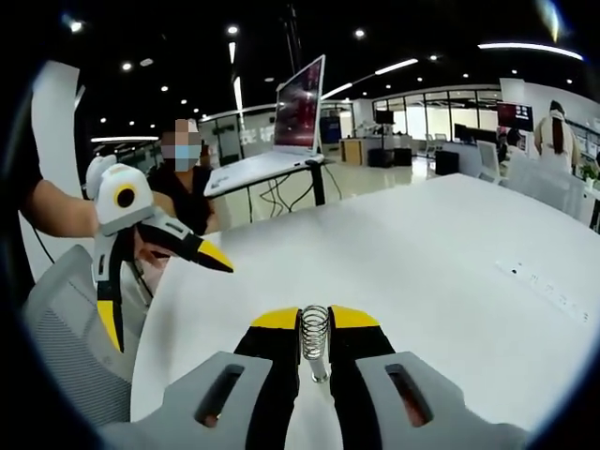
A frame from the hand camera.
Q1. I need to know which of point (x=454, y=87) and point (x=359, y=212) is farther from the camera.
A1. point (x=454, y=87)

Q2. I need the depth offset of point (x=216, y=126) relative to point (x=381, y=195), please. Report lengths in m. Digits only.
A2. 4.26

Q3. what is distance of point (x=333, y=103) to the camera
Report lengths in m. Digits only.
A3. 5.06

